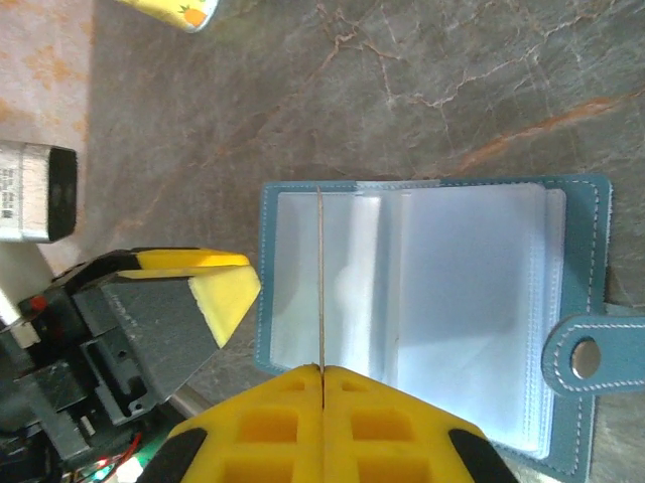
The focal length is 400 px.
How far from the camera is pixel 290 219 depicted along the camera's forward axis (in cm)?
21.3

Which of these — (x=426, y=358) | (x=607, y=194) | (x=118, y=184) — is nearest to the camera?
(x=607, y=194)

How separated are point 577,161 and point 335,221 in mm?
104

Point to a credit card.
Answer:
[320,271]

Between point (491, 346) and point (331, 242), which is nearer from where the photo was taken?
point (491, 346)

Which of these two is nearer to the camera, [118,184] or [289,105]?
[289,105]

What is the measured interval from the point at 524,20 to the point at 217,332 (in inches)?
6.95

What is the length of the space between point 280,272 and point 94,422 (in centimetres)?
10.6

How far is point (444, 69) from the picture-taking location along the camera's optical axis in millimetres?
168

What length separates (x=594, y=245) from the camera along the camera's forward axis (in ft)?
0.414

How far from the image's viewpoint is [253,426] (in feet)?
0.233

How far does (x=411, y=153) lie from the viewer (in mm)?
178

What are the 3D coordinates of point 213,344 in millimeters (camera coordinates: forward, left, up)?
(175, 51, -48)

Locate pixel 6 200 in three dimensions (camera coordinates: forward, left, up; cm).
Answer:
(15.9, 13.1, 1.5)

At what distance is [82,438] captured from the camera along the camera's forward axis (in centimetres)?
15.7

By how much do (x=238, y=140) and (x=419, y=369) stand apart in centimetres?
19.4

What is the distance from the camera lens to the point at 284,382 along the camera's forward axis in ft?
0.265

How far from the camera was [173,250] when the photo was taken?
0.763 ft
